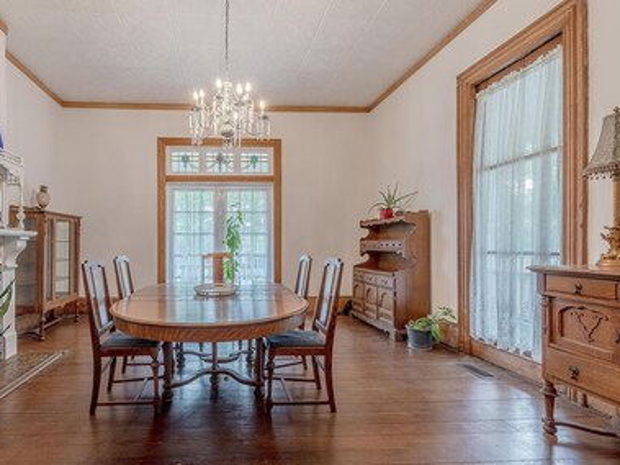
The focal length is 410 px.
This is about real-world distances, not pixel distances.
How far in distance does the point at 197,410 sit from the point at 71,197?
4.49m

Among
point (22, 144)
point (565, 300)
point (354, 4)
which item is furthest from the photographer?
point (22, 144)

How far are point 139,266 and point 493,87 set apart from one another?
4821 mm

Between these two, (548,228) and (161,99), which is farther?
(161,99)

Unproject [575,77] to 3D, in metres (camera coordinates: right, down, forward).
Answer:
(1.68, -1.00, 3.00)

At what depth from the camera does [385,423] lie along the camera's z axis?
2.45m

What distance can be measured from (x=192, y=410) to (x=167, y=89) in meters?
4.28

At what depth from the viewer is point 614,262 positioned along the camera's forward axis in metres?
2.35

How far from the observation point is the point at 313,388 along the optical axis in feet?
9.68

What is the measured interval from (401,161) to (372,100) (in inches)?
49.6

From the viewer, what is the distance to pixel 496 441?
232 centimetres

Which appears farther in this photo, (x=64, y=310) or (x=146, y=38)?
(x=64, y=310)

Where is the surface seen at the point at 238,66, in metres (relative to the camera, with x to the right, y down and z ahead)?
(-0.87, -1.91, 4.68)

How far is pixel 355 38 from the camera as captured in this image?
4305mm

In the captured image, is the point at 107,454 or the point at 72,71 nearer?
the point at 107,454

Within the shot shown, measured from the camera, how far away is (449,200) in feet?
14.6

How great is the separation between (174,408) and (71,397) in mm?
762

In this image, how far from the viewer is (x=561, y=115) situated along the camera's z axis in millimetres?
3139

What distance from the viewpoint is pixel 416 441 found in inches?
88.7

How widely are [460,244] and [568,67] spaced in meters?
1.69

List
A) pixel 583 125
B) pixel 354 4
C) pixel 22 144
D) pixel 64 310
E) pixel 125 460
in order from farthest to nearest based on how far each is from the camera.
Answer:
pixel 64 310 > pixel 22 144 > pixel 354 4 > pixel 583 125 > pixel 125 460

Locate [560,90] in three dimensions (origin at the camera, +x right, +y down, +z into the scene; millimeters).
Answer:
(1702, -983, 3204)

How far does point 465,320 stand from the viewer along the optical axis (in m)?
4.14
